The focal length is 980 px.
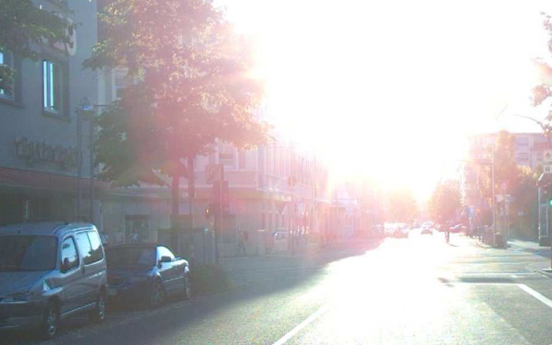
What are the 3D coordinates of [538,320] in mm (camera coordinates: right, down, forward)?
(4368, 2358, 15927)

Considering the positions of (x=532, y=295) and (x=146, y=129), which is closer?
(x=532, y=295)

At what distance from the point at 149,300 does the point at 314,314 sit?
4825 mm

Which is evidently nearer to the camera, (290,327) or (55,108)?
(290,327)

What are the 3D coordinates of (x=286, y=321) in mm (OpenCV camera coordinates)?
(178, 2412, 16679)

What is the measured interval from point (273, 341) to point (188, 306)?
27.4 ft

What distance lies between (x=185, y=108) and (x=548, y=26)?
1230 centimetres

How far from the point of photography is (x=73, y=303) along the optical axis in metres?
16.4

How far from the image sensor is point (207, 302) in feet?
75.0

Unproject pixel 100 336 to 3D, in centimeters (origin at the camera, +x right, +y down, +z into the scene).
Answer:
(-274, 246, 1577)

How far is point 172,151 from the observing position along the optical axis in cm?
2902

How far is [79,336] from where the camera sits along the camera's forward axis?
52.0 feet

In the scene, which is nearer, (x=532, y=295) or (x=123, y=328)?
(x=123, y=328)

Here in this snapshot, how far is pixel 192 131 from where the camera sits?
1090 inches

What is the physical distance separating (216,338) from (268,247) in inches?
1887

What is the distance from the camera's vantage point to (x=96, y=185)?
29155 millimetres

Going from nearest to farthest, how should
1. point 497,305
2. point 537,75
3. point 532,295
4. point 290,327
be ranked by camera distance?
point 290,327, point 497,305, point 532,295, point 537,75

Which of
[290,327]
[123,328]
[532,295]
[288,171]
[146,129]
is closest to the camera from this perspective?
[290,327]

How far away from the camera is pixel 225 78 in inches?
1044

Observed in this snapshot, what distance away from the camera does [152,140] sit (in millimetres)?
26874

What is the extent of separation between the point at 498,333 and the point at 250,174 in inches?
1806

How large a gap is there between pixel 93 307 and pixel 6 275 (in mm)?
2382

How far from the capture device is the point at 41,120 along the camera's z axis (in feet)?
90.5
